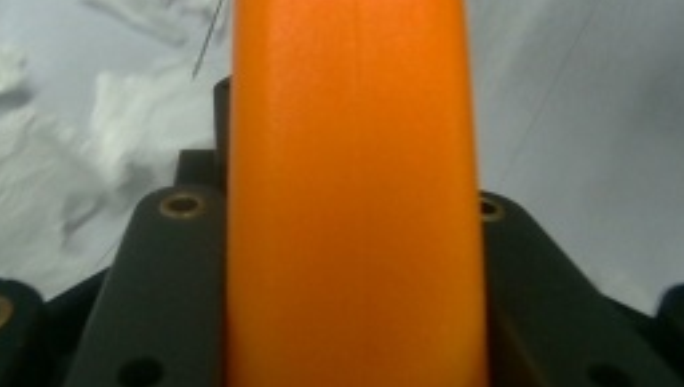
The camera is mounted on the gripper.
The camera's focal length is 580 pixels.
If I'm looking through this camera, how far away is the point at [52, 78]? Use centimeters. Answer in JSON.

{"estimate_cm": 18.9}

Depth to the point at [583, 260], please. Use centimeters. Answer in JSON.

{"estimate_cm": 20.5}

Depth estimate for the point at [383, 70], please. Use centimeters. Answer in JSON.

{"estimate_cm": 6.8}

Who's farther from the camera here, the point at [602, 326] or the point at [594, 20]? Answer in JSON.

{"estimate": "point at [594, 20]"}

